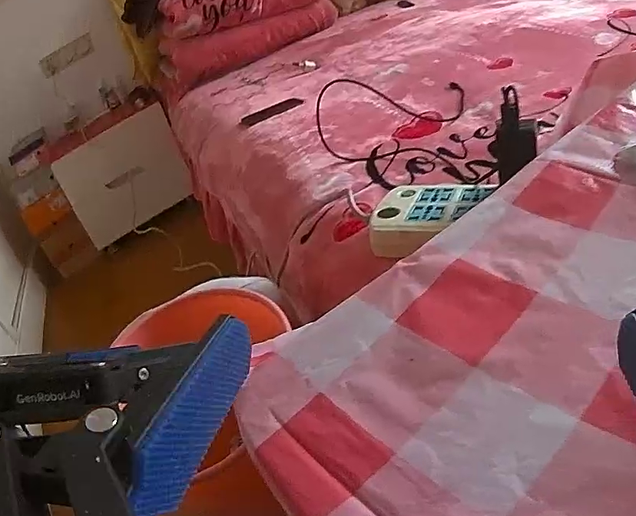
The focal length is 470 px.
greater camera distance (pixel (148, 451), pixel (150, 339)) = pixel (150, 339)
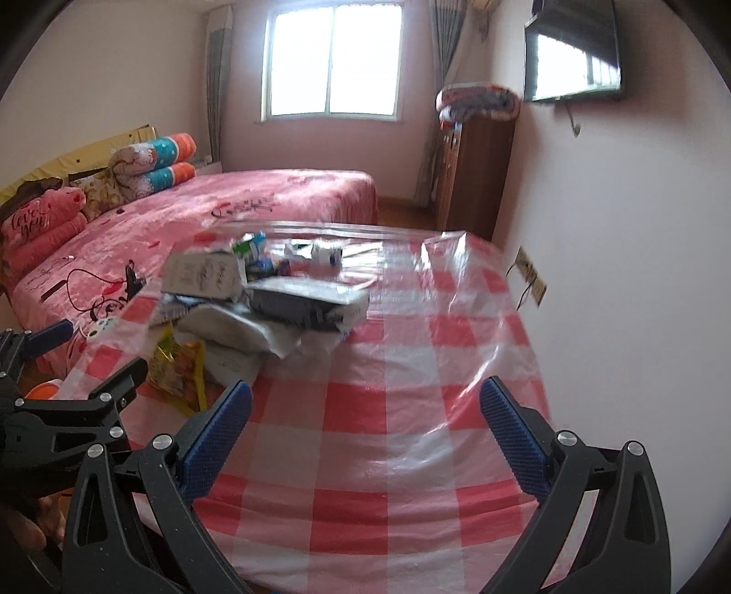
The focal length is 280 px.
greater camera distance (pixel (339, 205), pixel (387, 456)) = pixel (339, 205)
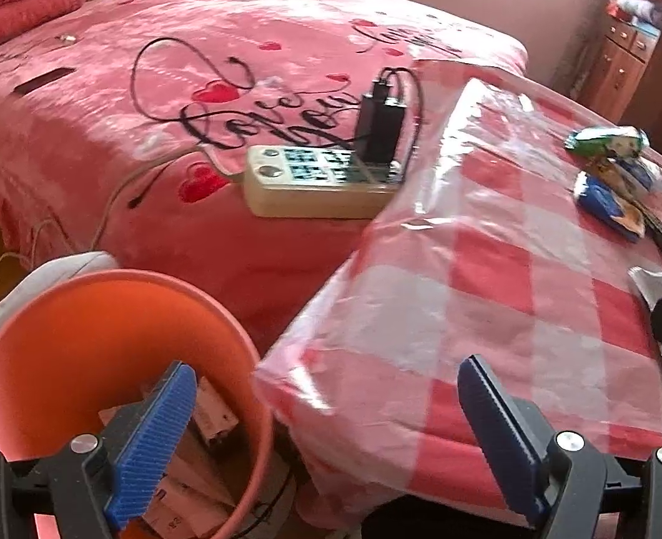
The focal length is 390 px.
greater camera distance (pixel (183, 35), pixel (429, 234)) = pixel (183, 35)
